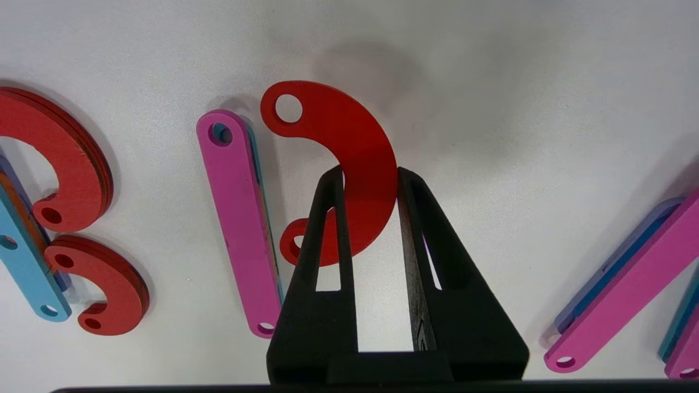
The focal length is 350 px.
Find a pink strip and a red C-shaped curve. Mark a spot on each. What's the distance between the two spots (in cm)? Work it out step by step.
Pink strip: pixel (229, 164), depth: about 14.5 cm
Red C-shaped curve: pixel (336, 123), depth: about 11.7 cm
Offset across the image: about 4.6 cm
Depth offset = 14.5 - 11.7 = 2.8 cm
Straight-line distance = sqrt(offset across the image^2 + depth offset^2) = sqrt(4.6^2 + 2.8^2) = 5.4 cm
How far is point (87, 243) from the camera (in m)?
0.185
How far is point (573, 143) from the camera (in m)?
0.138
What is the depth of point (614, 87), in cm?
12.6
